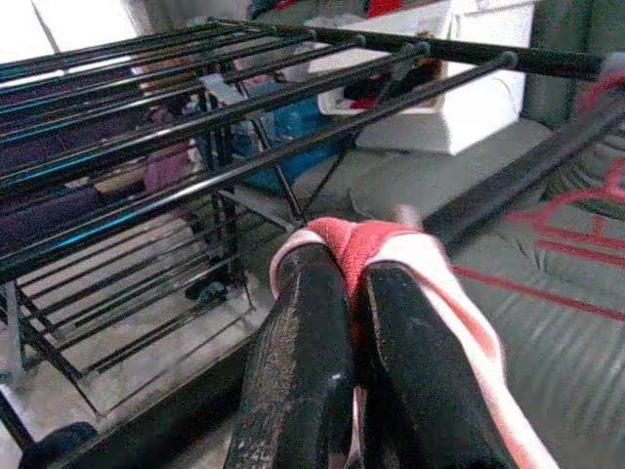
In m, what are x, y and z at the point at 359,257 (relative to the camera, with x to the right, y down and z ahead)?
(0.009, 0.005, 0.083)

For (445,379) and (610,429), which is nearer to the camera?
(445,379)

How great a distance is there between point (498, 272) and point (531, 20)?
0.68 m

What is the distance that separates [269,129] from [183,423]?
0.98 metres

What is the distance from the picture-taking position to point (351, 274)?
81 mm

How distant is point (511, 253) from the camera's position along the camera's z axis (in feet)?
2.54

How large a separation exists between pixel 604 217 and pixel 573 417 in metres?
0.52

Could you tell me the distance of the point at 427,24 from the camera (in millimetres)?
725

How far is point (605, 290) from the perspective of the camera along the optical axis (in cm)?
69.1

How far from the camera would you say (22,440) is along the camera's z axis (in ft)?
1.83

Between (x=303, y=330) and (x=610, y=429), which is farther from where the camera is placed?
(x=610, y=429)

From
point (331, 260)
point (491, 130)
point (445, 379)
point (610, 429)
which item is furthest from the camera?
point (491, 130)

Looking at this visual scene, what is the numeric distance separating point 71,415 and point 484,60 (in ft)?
4.30

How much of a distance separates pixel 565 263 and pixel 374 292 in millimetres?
832

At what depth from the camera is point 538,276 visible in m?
0.72

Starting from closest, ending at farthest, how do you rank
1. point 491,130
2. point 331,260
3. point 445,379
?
1. point 445,379
2. point 331,260
3. point 491,130

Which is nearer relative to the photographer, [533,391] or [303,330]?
[303,330]

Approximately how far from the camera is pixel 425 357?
61 mm

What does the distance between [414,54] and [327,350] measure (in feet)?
1.46

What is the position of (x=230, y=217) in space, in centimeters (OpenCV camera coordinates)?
(-20.6, -4.0, 95.3)

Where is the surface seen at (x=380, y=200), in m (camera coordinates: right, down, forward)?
(0.128, -0.066, 0.793)

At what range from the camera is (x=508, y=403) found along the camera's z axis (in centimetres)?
9.3

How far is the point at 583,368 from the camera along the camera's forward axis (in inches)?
22.07
